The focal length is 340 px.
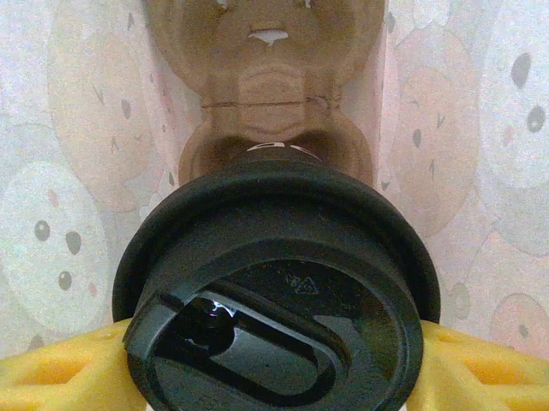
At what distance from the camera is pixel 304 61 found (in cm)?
19.4

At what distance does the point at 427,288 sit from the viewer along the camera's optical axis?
0.288 ft

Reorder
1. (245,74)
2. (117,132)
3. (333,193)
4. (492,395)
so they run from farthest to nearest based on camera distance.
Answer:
(245,74), (117,132), (333,193), (492,395)

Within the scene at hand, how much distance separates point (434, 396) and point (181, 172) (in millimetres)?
159

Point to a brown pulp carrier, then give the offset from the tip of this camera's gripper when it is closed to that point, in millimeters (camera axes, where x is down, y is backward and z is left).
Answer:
[267,76], offset (-110, -96, 5)

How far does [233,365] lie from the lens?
0.254 feet

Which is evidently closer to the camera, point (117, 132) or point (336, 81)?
point (117, 132)

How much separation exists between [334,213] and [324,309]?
0.071 ft

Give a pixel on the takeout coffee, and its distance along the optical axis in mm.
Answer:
[274,223], 70 mm

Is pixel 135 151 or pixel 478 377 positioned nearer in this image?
pixel 478 377

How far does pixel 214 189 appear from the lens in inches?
3.05

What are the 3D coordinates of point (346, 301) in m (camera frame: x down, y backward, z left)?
(0.020, -0.074, -0.016)

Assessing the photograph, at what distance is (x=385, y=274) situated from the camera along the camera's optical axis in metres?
0.07

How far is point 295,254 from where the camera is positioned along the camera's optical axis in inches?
2.63

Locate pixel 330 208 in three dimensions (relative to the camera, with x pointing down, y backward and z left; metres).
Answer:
(0.000, -0.078, -0.013)

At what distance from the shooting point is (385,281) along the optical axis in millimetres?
69

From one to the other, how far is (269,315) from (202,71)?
156mm

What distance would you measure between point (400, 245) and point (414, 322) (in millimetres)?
18

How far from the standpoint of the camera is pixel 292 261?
70 mm
